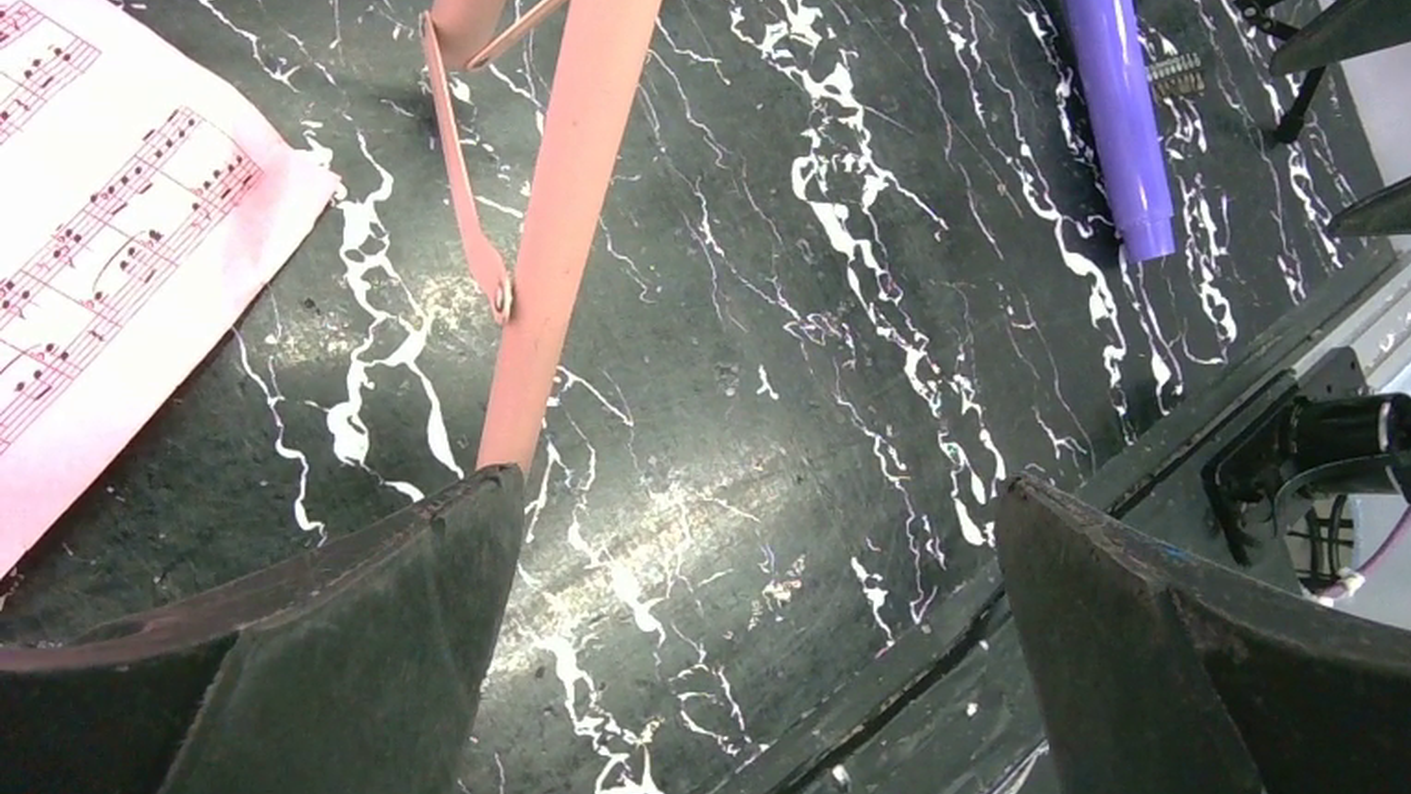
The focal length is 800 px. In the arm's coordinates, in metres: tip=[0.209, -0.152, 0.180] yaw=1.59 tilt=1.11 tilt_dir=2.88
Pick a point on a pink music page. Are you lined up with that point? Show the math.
Pink music page: pixel (165, 198)
Spot straight below the gripper: (538, 499)
Error right in the picture ≈ -0.119 m
Error up in the picture ≈ 0.087 m
Picture right, in the arm's axes = (cos(yaw), sin(yaw)) = (cos(1.59), sin(1.59)) = (-0.019, 1.000)
Picture up, in the arm's axes = (-sin(yaw), cos(yaw)) = (-1.000, -0.019)
Move = error right · picture right + error up · picture up = -0.119 · (-0.019, 1.000) + 0.087 · (-1.000, -0.019) = (-0.085, -0.121) m
Target = tip + move = (0.209, -0.152) + (-0.085, -0.121) = (0.124, -0.273) m
Distance to move = √((-0.085)² + (-0.121)²) = 0.148 m
Lined up (within 0.02 m)? 0.148 ≥ 0.02, so no
